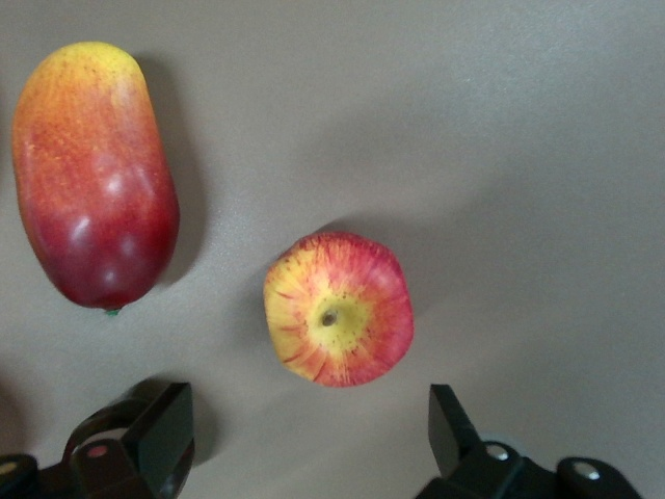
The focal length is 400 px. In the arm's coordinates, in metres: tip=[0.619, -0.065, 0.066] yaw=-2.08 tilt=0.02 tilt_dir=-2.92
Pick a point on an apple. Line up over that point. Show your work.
Apple: at (337, 309)
Going straight down, the gripper lands at: (316, 348)
Error right in the picture ≈ 0.012 m
Error up in the picture ≈ 0.039 m
Picture right, in the arm's axes = (cos(yaw), sin(yaw)) = (cos(-2.08), sin(-2.08)) = (-0.487, -0.873)
Picture up, in the arm's axes = (-sin(yaw), cos(yaw)) = (0.873, -0.487)
Move = error right × picture right + error up × picture up = 0.012 × (-0.487, -0.873) + 0.039 × (0.873, -0.487) = (0.028, -0.029) m
New position = tip + move = (0.619, -0.065) + (0.028, -0.029) = (0.647, -0.094) m
Distance to move = √(0.028² + (-0.029)²) = 0.040 m
Lined up already (within 0.02 m)? 0.040 ≥ 0.02, so no
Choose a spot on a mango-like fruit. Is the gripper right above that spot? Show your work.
Mango-like fruit: at (94, 173)
Going straight down, the gripper lands at: (316, 348)
Error right in the picture ≈ -0.089 m
Error up in the picture ≈ 0.097 m
Picture right, in the arm's axes = (cos(yaw), sin(yaw)) = (cos(-2.08), sin(-2.08)) = (-0.487, -0.873)
Picture up, in the arm's axes = (-sin(yaw), cos(yaw)) = (0.873, -0.487)
Move = error right × picture right + error up × picture up = -0.089 × (-0.487, -0.873) + 0.097 × (0.873, -0.487) = (0.128, 0.030) m
New position = tip + move = (0.619, -0.065) + (0.128, 0.030) = (0.747, -0.035) m
Distance to move = √(0.128² + 0.030²) = 0.131 m
Lined up (within 0.02 m)? 0.131 ≥ 0.02, so no
